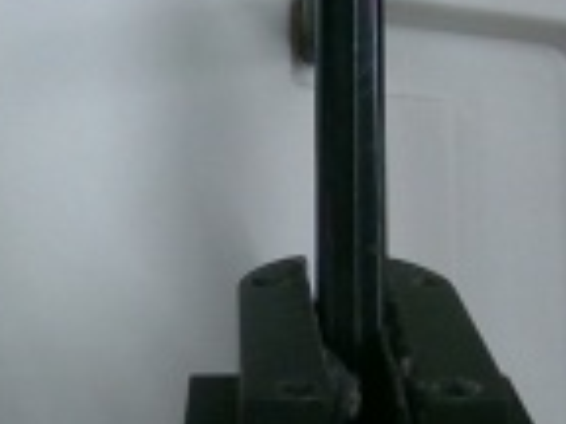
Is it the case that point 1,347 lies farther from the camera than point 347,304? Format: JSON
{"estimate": true}
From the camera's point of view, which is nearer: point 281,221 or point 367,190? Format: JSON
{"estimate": "point 367,190"}
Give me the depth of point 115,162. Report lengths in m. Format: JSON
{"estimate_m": 0.158}
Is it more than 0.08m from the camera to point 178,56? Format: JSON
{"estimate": true}
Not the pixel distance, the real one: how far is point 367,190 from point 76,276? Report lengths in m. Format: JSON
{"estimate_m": 0.077}
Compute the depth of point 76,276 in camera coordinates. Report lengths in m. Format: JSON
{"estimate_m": 0.153}
